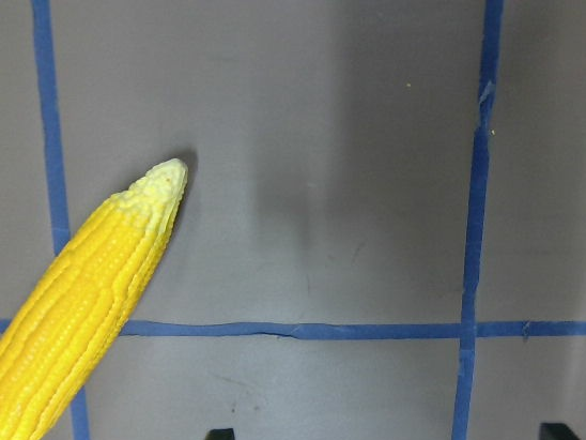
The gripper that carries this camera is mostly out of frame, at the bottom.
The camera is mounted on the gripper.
Question: With respect to the gripper, is the corn at (87, 294) located on the left or on the right?
Answer: left

Question: Tell me the along-axis distance from the gripper's tips to the corn at (87, 294). Give it in centimeters. Round it. Leave out the unit.
Answer: 11

